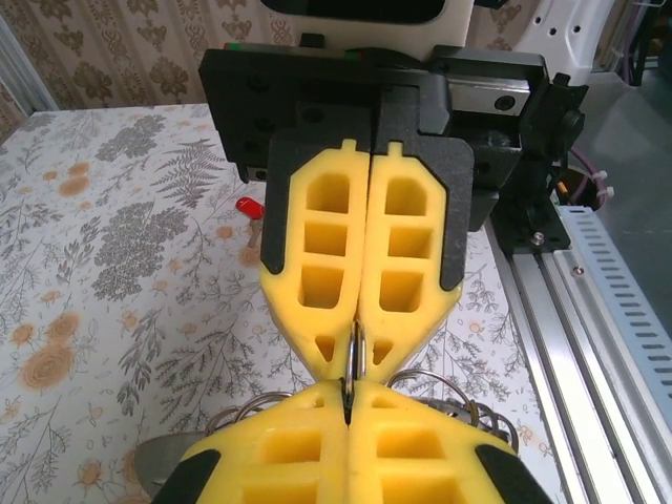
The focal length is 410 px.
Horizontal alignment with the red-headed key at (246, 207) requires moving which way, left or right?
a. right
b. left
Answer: b
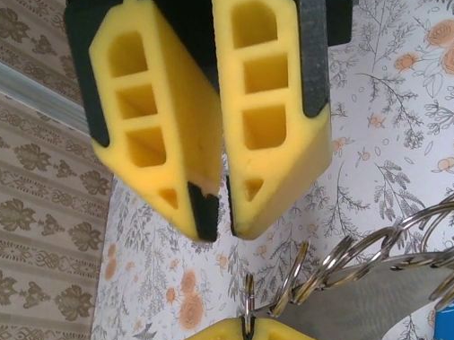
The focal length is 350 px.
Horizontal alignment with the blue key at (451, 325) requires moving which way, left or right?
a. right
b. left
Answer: a
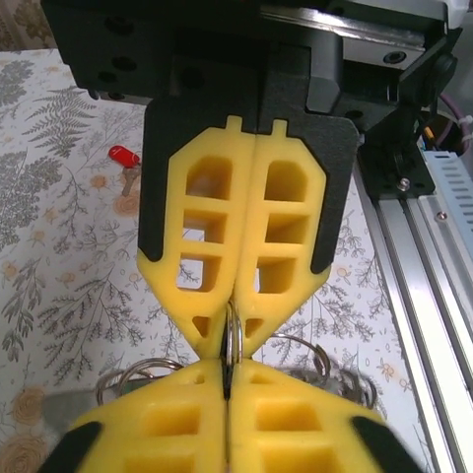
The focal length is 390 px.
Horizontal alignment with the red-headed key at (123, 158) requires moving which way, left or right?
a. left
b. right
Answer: a
